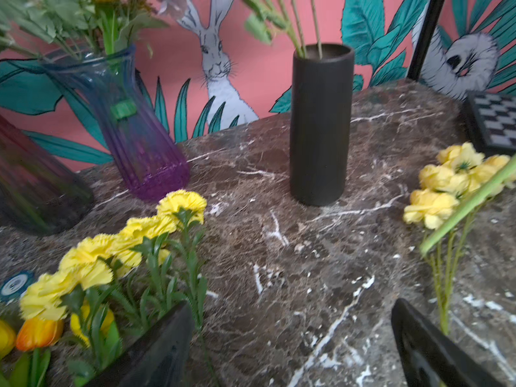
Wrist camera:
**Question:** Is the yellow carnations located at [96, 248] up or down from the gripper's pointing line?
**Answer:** down

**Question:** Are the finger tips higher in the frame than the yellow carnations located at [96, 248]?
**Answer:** no

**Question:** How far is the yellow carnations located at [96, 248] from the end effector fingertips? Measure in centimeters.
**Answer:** about 30.4 cm

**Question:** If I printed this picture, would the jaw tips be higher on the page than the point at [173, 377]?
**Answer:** yes

